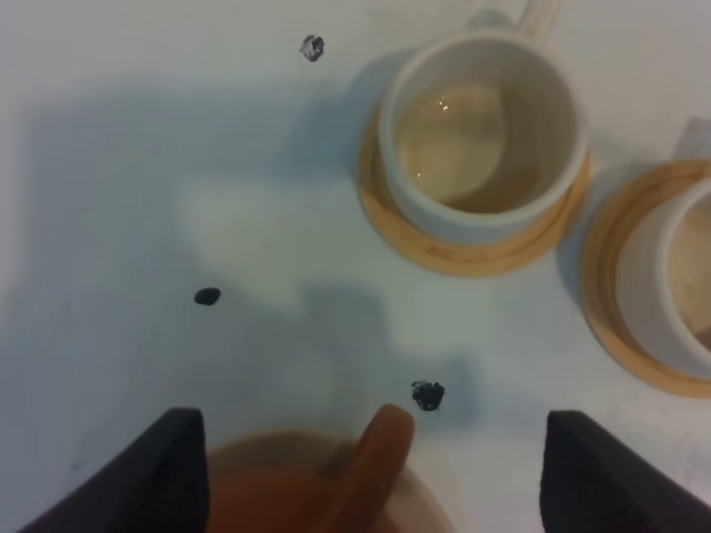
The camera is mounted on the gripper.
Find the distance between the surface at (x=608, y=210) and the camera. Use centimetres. 21.3 centimetres.
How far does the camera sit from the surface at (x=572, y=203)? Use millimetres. 214 millimetres.
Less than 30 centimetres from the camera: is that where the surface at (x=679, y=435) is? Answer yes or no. Yes.
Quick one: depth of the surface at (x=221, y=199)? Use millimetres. 225 millimetres.
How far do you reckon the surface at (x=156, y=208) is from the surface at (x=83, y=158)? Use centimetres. 3.1 centimetres.
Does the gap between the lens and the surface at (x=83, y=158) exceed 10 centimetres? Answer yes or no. Yes.
